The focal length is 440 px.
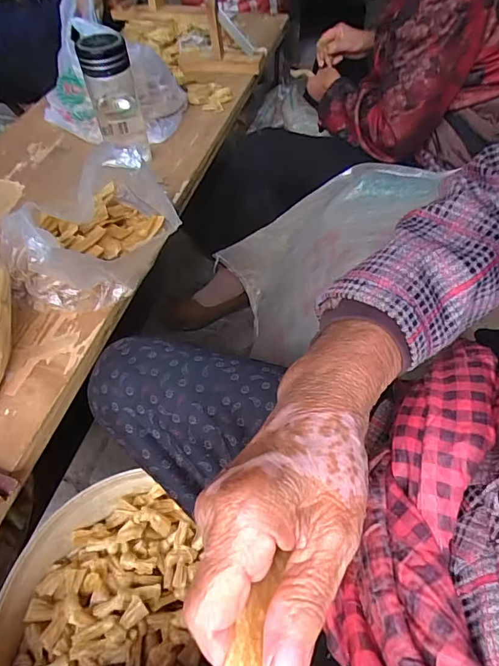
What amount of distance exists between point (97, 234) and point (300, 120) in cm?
69.4

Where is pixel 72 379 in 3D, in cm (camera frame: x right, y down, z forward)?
(-19.0, 5.0, 47.0)

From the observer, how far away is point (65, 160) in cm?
74.2

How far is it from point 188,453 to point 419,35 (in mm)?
690

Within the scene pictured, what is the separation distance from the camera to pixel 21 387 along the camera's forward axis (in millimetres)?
465

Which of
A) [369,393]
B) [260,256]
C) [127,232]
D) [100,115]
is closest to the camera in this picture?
[369,393]

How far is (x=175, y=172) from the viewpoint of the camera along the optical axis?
0.697 m

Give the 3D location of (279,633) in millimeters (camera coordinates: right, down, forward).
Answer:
(11, 105, 152)

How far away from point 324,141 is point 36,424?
0.699 m

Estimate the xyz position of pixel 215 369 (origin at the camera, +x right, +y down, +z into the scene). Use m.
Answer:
(-0.032, 0.034, 0.406)

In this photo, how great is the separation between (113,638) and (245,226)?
2.216 ft

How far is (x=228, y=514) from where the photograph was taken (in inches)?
6.22

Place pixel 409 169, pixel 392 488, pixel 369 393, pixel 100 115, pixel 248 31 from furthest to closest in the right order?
pixel 248 31 > pixel 409 169 > pixel 100 115 > pixel 392 488 > pixel 369 393

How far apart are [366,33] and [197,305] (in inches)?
26.64

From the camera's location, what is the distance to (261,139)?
0.793 m

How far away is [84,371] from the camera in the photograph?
48.4 centimetres

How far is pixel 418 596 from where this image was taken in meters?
0.213

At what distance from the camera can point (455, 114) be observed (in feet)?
2.450

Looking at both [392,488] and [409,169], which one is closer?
[392,488]

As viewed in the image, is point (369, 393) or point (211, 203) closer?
point (369, 393)

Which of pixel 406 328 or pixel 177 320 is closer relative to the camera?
pixel 406 328

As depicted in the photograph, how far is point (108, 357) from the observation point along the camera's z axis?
0.439m

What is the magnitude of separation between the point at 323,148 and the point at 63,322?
1.926ft
